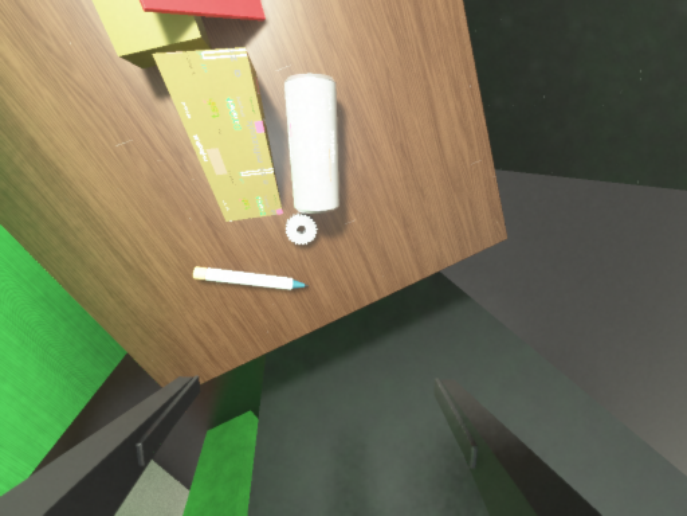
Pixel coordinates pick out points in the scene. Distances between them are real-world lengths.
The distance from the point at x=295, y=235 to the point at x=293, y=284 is 6.8cm.
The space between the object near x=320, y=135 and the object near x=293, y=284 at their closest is 9.8cm.
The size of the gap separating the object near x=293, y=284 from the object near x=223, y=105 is 6.3cm.
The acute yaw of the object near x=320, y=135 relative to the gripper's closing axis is 88 degrees.
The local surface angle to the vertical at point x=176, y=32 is 90 degrees.
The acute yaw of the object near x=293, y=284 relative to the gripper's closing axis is 12 degrees.
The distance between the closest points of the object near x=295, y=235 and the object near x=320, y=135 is 0.8cm.
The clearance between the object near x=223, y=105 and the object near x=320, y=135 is 1.9cm.
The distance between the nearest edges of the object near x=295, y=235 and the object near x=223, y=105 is 0.9cm.
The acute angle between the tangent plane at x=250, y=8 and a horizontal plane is 37 degrees.
